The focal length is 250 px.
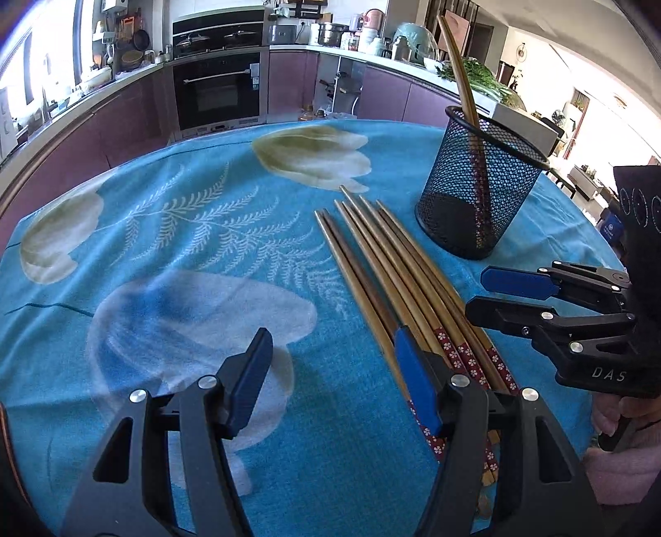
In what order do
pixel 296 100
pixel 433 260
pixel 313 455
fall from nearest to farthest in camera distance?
pixel 313 455, pixel 433 260, pixel 296 100

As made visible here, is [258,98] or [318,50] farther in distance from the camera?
[258,98]

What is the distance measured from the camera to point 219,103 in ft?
5.561

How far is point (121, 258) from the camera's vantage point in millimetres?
137

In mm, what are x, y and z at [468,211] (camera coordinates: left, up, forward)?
(-94, 39, 157)

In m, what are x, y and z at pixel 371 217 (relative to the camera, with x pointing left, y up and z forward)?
(-0.029, 0.038, 0.192)

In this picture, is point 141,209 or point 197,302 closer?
point 197,302

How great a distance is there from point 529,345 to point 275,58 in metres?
2.368

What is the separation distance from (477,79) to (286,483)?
3.359 feet

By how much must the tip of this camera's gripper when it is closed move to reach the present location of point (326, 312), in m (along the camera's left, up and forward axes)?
(0.003, 0.010, 0.008)

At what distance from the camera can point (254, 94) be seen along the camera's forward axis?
176.3 centimetres

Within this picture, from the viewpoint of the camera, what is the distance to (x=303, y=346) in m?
0.124

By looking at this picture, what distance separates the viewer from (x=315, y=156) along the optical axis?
0.796ft

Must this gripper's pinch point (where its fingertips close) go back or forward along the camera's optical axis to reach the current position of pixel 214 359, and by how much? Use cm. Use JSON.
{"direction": "back", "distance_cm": 1.9}

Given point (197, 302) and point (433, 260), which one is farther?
point (433, 260)

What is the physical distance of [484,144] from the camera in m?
0.119

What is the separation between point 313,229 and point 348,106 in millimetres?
1638

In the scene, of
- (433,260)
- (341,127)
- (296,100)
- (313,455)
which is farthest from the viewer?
(296,100)

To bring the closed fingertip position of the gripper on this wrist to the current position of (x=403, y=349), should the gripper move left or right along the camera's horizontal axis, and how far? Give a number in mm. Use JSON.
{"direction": "right", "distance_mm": 31}

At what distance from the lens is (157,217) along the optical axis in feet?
0.526

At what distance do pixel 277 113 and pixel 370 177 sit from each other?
2278 mm

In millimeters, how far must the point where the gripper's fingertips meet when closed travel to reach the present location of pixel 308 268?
45

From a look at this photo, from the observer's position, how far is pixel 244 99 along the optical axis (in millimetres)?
1766

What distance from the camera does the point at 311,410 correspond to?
0.340 ft

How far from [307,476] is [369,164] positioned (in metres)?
0.261

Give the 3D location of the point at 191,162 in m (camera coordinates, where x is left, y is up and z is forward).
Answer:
(0.134, 0.098, 0.199)

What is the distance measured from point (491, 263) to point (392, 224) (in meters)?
0.090
